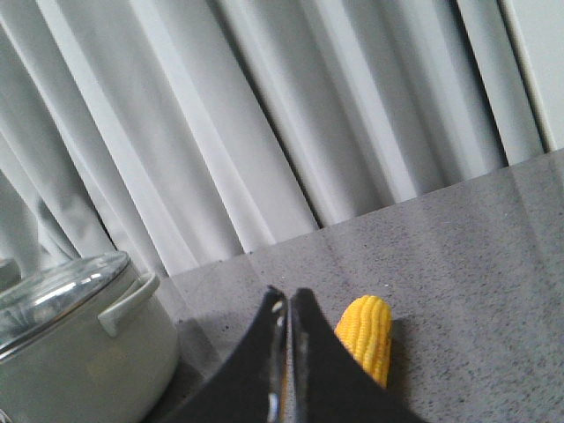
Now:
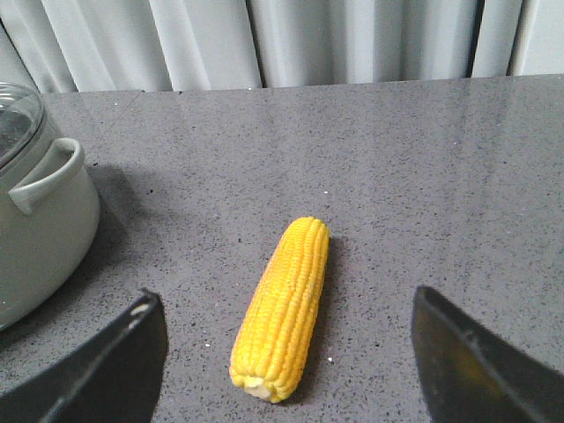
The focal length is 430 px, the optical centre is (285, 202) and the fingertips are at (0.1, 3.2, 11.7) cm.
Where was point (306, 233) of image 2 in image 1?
[362, 306]
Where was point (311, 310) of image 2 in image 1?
[376, 370]
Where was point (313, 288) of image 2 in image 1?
[375, 350]
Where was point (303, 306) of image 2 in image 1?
[366, 365]
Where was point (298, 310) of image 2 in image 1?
[361, 368]
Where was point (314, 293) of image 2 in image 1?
[377, 354]
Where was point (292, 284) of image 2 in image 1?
[351, 346]
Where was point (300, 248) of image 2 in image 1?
[356, 317]
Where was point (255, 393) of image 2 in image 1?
out of view
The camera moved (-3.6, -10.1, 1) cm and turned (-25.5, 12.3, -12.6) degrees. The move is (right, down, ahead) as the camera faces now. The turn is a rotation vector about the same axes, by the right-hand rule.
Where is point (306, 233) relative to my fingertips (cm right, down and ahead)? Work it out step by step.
In image 1: (362, 306)
Lens distortion: small
Corrected for the turn = (362, 306) rotated by (25.5, -12.3, 12.6) degrees = (265, 116)
Shift in y = 116 - 233 = -117 px
Pixels from centre = 116 - 202 = -86 px
Depth = (focal length * move down - pixels from centre * move ahead) / shift = (430 * (-10.1) - (-86) * 1) / (-117) = (-4343 - (-86)) / (-117) = -4257 / (-117) = 36.4 cm
Right of the camera = (x - centre x) * depth / focal length = (306 - 285) * 36.4 / 430 = 1.8 cm
Down from the camera = (y - centre y) * depth / focal length = (233 - 202) * 36.4 / 430 = 2.6 cm
Offset = (right, down, depth) - fingertips = (1.8, 2.6, 36.4) - (0.1, 3.2, 11.7) = (1.7, -0.6, 24.7) cm
Would the fingertips close on that exact spot? no
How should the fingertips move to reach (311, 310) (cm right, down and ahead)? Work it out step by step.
In image 1: (376, 370)
Lens distortion: small
Corrected for the turn = (376, 370) rotated by (25.5, -12.3, 12.6) degrees = (263, 175)
Shift in y = 175 - 310 = -135 px
Pixels from centre = 175 - 202 = -27 px
Depth = (focal length * move down - pixels from centre * move ahead) / shift = (430 * (-10.1) - (-27) * 1) / (-135) = (-4343 - (-27)) / (-135) = -4316 / (-135) = 32.0 cm
Right of the camera = (x - centre x) * depth / focal length = (311 - 285) * 32.0 / 430 = 1.9 cm
Down from the camera = (y - centre y) * depth / focal length = (310 - 202) * 32.0 / 430 = 8.0 cm
Offset = (right, down, depth) - fingertips = (1.9, 8.0, 32.0) - (0.1, 3.2, 11.7) = (1.8, 4.8, 20.3) cm
Would the fingertips close on that exact spot? no
